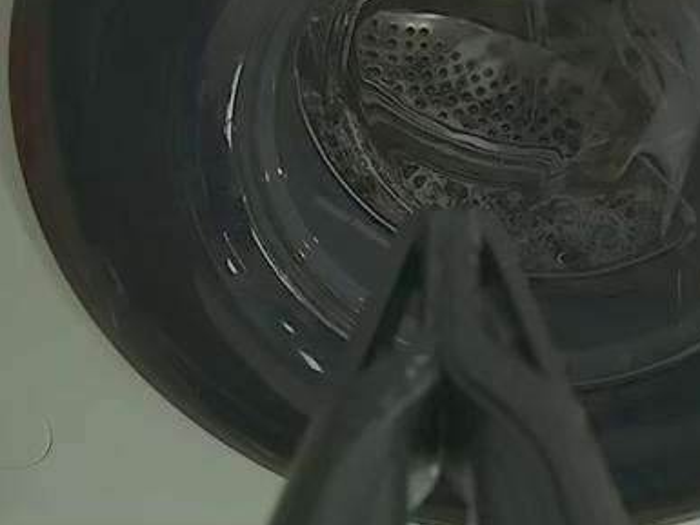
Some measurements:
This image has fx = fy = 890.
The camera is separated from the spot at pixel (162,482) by 25.5 in.
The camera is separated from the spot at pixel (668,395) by 20.3 in.
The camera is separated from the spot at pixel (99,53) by 16.8 in.
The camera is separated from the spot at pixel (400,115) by 20.0 in.
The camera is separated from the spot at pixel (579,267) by 20.8 in.
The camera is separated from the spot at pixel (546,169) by 20.0 in.
